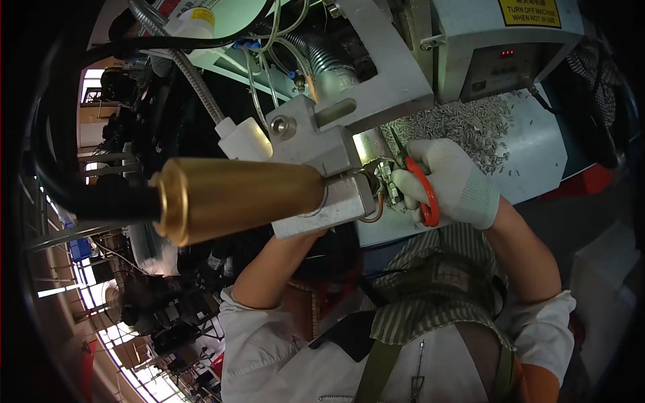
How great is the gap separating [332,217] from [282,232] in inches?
2.47

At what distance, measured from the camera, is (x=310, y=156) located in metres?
0.071

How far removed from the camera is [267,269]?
0.262 m

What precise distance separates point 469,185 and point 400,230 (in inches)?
4.93

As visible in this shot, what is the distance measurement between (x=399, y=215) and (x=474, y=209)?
11.7 cm

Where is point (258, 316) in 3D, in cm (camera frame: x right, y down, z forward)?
(-11.5, 17.0, 26.1)

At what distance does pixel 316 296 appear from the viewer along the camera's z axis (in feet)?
2.216

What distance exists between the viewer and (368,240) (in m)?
0.288

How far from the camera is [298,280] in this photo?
26.76 inches

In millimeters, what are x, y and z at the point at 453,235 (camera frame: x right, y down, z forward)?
(260, 71, 397)

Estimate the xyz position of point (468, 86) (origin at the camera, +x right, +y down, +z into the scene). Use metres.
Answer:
(0.153, -0.134, 0.172)

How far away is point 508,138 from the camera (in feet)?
0.609

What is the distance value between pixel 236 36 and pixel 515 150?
1.005ft

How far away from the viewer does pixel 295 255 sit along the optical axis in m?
0.258

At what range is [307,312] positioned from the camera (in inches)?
27.57

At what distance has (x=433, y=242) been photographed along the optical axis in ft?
1.329
